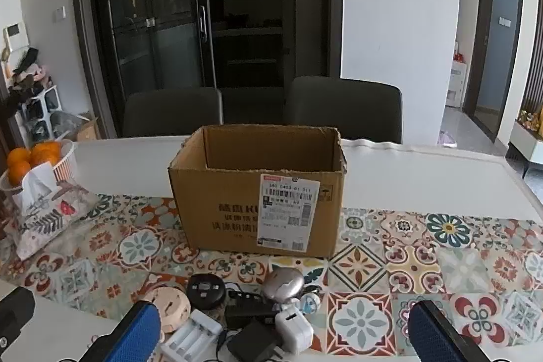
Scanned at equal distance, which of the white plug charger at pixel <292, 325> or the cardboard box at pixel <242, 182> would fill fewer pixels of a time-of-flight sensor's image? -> the white plug charger
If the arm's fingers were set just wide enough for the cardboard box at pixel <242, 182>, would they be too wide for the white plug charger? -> yes
